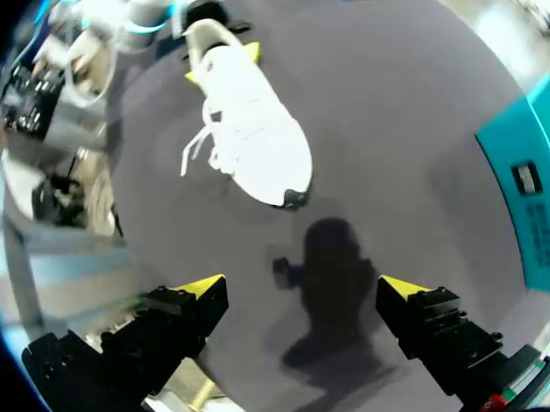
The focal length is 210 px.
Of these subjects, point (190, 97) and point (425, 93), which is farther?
point (190, 97)

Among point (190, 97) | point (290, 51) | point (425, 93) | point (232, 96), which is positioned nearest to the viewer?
point (232, 96)

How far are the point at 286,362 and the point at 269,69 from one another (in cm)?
47.5

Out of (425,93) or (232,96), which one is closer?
(232,96)

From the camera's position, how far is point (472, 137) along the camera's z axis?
0.215 meters

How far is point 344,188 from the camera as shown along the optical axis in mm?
260

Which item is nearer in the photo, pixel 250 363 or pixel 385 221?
pixel 385 221

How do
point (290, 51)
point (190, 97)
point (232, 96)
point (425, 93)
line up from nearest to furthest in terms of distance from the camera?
1. point (232, 96)
2. point (425, 93)
3. point (290, 51)
4. point (190, 97)

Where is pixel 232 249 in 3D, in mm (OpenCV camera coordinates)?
(-60, 61, 287)

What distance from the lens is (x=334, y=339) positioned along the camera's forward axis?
0.820 feet

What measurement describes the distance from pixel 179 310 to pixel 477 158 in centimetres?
40.7

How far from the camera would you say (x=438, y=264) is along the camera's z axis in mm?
223

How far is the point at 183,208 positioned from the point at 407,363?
17.54 inches

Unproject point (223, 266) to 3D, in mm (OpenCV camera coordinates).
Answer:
(-76, 86, 289)

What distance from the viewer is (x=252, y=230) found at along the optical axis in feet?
0.927

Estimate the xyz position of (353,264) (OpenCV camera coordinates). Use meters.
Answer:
(0.100, 0.077, 0.252)

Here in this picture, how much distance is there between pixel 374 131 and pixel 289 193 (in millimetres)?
155

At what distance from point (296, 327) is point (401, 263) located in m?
0.173

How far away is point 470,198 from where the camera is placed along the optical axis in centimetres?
21.4

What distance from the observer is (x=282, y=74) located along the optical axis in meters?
0.289

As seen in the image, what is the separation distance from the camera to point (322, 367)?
0.820 ft

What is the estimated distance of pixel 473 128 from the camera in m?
0.214

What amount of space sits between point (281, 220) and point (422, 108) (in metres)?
0.278
